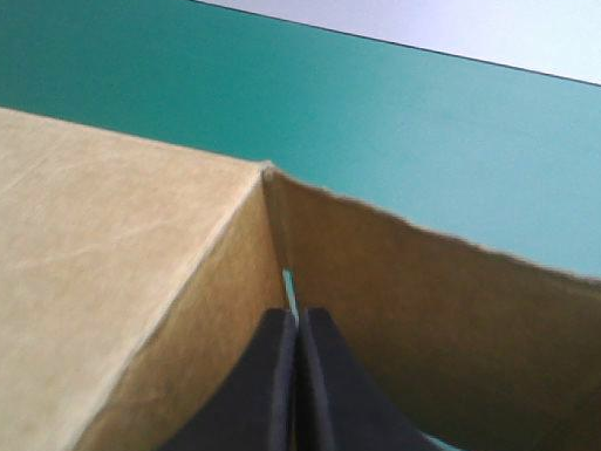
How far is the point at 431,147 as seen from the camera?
38.7cm

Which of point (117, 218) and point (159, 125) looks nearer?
point (117, 218)

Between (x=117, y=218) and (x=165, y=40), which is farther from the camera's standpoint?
(x=165, y=40)

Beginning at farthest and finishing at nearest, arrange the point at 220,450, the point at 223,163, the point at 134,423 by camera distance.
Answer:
the point at 223,163 > the point at 134,423 > the point at 220,450

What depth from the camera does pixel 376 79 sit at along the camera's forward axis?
0.418 metres

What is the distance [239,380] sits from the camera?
3.52 inches

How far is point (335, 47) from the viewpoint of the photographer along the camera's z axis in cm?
43.4

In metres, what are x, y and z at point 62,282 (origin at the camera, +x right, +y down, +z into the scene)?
(-0.050, 0.012, 0.122)

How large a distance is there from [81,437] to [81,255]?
42mm

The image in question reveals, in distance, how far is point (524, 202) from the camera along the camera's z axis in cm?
36.2

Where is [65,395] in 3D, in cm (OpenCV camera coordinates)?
(-4.1, 3.0, 10.3)

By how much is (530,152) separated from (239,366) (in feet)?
1.093

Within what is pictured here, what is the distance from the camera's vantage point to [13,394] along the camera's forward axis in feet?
0.340

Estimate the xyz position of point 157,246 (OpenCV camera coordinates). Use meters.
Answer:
(-0.032, 0.005, 0.129)

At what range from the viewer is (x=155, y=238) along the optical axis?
0.131 m

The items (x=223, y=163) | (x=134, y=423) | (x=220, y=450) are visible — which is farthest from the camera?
(x=223, y=163)

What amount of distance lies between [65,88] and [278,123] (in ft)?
0.558

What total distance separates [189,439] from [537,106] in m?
0.382

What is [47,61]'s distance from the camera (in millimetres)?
452

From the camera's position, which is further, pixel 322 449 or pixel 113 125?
pixel 113 125

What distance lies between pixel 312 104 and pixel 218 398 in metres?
0.346

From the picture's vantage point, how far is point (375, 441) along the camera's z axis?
0.075 metres

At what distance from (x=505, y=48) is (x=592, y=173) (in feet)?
0.397
